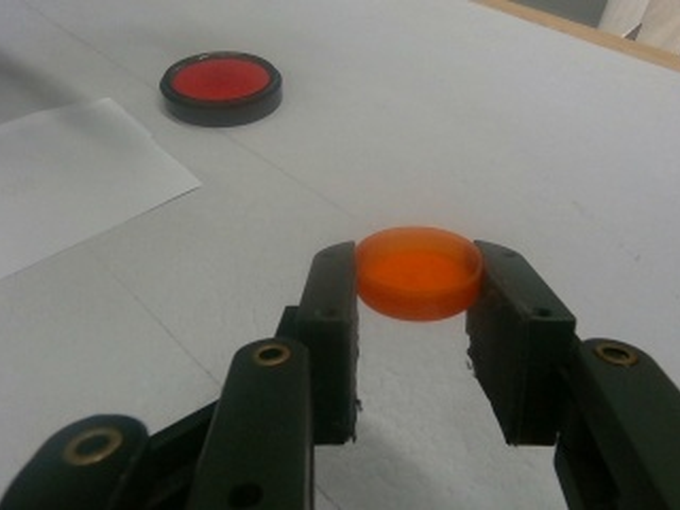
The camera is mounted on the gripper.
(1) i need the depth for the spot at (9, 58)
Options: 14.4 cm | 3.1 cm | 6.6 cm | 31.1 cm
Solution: 31.1 cm
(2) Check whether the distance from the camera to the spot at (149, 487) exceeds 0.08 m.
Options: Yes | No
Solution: No
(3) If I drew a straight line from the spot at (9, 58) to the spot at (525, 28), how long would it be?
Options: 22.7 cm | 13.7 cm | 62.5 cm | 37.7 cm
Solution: 37.7 cm
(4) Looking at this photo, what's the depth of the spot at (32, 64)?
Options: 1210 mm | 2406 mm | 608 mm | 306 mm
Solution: 306 mm
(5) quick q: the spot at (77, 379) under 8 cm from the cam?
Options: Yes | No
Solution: No
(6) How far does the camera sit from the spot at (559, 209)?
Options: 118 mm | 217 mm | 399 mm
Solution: 217 mm
